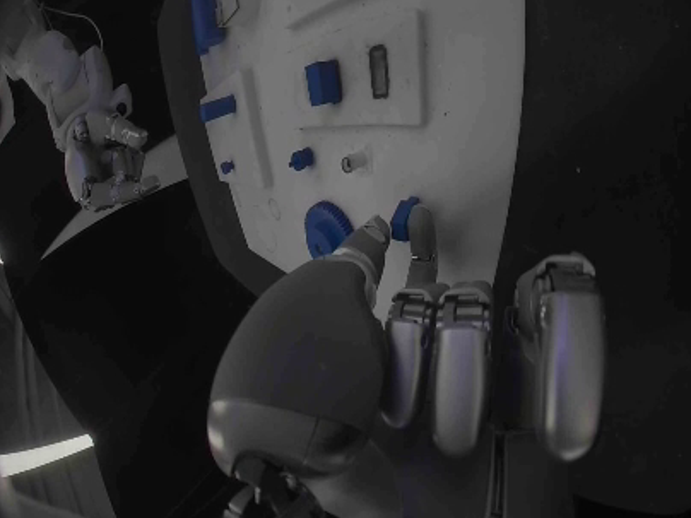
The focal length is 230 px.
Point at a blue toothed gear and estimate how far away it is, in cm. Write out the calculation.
Location: (327, 226)
Edge pixels: (308, 244), (341, 210)
Span in the image = √((341 − 308)² + (244 − 210)²) = 47 px
Actual span ≈ 4.4 cm
Depth = focal length × actual span ÷ span in the image = 230 × 4.4 ÷ 47 = 21.5 cm
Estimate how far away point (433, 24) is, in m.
0.09
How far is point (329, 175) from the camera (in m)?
0.19
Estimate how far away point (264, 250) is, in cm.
35.6
